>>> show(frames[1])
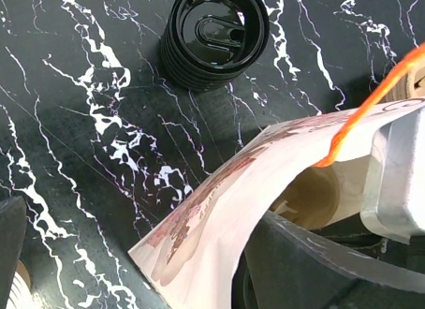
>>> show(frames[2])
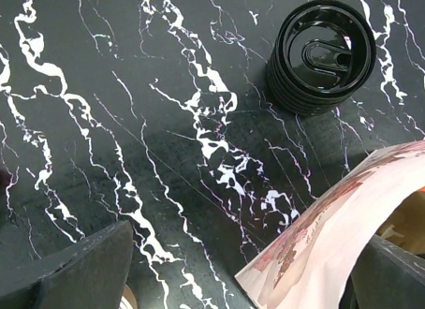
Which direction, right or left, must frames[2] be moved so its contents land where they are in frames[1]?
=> left
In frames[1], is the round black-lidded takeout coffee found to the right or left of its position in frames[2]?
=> left
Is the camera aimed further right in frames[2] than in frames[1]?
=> no
